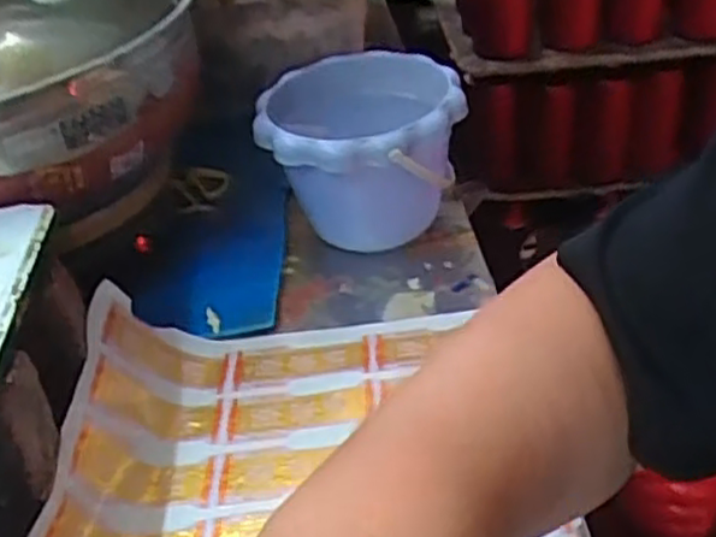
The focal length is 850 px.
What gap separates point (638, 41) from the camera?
1243 mm

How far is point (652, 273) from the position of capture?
31.2 cm

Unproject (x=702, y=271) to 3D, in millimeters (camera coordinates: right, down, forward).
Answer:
(124, 1, 301)

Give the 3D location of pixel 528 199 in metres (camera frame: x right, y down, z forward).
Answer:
(0.290, -0.118, 1.432)

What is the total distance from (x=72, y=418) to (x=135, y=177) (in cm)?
17.6

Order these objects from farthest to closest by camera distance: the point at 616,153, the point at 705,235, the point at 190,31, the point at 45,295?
the point at 616,153 > the point at 190,31 > the point at 45,295 > the point at 705,235

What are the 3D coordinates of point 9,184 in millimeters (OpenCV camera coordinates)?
(-205, -49, 506)

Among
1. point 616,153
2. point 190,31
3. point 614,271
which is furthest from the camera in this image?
point 616,153

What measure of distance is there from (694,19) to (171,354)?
0.962m

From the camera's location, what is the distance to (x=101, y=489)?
483 millimetres

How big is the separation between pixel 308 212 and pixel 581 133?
2.357ft

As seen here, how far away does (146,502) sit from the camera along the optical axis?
0.496m

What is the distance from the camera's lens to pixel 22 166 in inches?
20.39

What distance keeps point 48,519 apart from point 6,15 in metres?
0.399

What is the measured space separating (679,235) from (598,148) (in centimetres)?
106.5

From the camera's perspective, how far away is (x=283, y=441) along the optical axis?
52.0cm

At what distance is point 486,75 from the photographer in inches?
52.61

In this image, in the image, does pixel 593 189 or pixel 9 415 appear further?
pixel 593 189

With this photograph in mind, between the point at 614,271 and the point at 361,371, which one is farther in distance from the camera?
the point at 361,371

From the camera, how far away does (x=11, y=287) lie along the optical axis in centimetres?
44.5

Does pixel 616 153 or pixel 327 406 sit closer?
pixel 327 406

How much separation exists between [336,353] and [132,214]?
0.174m

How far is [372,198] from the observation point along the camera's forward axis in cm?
63.4
